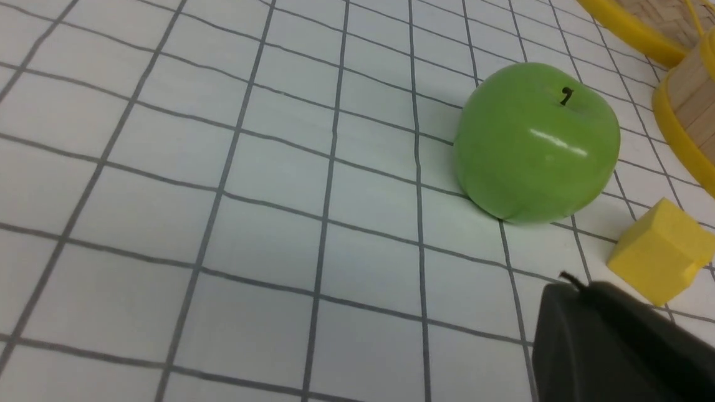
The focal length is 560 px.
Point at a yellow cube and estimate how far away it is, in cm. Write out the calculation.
Position in the image: (664, 248)
Opposite edges: (633, 287), (691, 217)
Size in pixels = √((691 − 633)² + (287 − 217)²) = 91 px
True size ≈ 4.7 cm
Depth = focal length × true size ÷ size in pixels = 560 × 4.7 ÷ 91 = 28.9 cm
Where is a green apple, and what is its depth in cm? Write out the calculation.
Position in the image: (537, 136)
Opposite edges: (466, 104), (601, 190)
Size in pixels = √((601 − 466)² + (190 − 104)²) = 160 px
True size ≈ 7.6 cm
Depth = focal length × true size ÷ size in pixels = 560 × 7.6 ÷ 160 = 26.6 cm
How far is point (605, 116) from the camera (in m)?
0.27
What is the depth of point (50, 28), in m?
0.27
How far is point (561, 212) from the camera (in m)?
0.27
